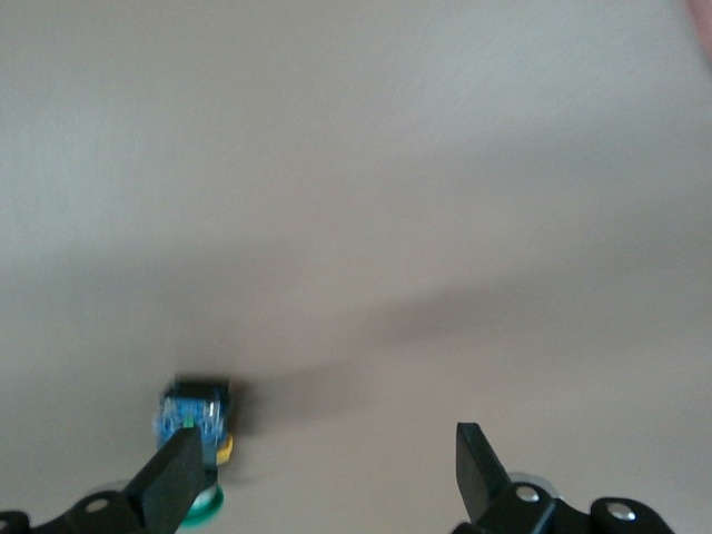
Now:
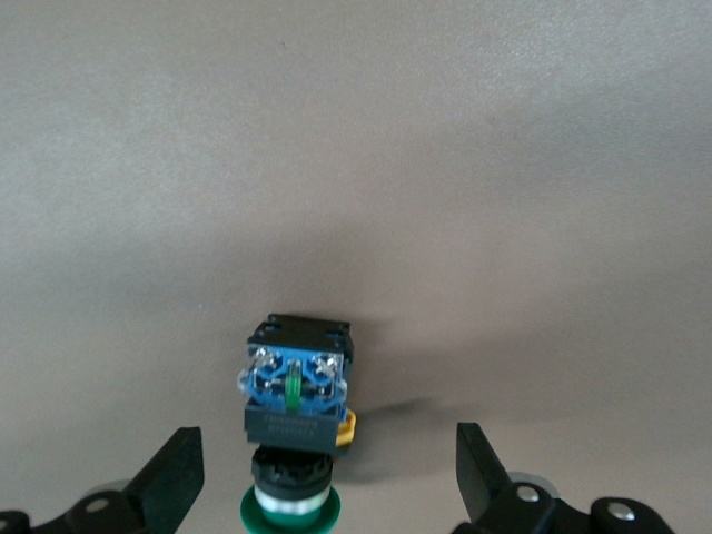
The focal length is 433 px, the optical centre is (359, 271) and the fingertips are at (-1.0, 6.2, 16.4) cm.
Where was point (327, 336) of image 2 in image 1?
[211, 389]
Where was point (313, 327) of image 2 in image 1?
[202, 384]
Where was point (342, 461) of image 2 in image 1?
[224, 470]
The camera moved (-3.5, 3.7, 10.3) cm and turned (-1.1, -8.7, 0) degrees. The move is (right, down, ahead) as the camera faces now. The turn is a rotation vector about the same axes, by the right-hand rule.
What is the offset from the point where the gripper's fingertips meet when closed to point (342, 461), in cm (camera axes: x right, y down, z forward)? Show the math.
In image 1: (224, 470)
Lens distortion: small
With the camera's turn undone = (224, 470) rotated by (1.1, 8.7, 0) degrees = (294, 453)
Parallax in x = 294 - 342 = -48 px
Pixels from centre = 294 - 359 = -65 px
Depth = (focal length * move right - pixels from centre * move ahead) / parallax = (433 * (-3.5) - (-65) * 10.3) / (-48) = (-1515.5 - (-669.5)) / (-48) = -846 / (-48) = 17.6 cm
Right of the camera = (x - centre x) * depth / focal length = (342 - 359) * 17.6 / 433 = -0.7 cm
Down from the camera = (y - centre y) * depth / focal length = (461 - 271) * 17.6 / 433 = 7.7 cm
Offset = (right, down, depth) - fingertips = (-0.7, 7.7, 17.6) - (-1.0, 6.2, 16.4) = (0.3, 1.5, 1.2) cm
Is that point where the fingertips would close? maybe
